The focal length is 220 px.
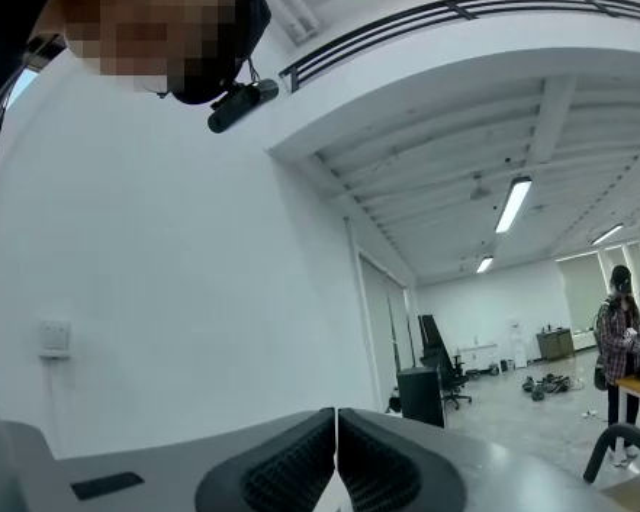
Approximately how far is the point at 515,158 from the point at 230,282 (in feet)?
8.790

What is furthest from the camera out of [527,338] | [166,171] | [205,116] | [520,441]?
[527,338]

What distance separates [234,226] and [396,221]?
2373 mm

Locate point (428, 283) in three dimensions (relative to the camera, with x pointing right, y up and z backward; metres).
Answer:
(2.747, -0.627, -5.113)

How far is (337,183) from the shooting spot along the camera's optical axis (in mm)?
2005

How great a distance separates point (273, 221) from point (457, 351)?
17.480 feet

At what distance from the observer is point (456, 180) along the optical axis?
6.859 feet

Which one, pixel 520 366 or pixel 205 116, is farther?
pixel 520 366

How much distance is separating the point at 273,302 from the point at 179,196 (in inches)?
24.04

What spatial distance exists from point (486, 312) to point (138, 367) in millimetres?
5972

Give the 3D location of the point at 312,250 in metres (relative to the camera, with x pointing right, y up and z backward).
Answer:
(-0.050, 0.041, -1.520)

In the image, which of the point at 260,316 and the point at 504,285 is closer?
the point at 260,316

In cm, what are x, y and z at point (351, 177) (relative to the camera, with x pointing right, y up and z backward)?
(29.2, 74.9, -206.5)

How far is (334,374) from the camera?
1257 mm

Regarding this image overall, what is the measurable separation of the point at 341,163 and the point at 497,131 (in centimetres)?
137.1

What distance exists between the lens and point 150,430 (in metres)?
0.407

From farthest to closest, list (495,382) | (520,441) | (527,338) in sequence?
(527,338), (495,382), (520,441)

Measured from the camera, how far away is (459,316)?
454.4 cm

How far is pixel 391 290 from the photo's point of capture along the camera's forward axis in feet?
13.145

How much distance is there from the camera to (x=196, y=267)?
756 millimetres

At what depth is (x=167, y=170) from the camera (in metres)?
0.760

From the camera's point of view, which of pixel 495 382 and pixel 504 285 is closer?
pixel 495 382

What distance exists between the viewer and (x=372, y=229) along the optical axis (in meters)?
2.837
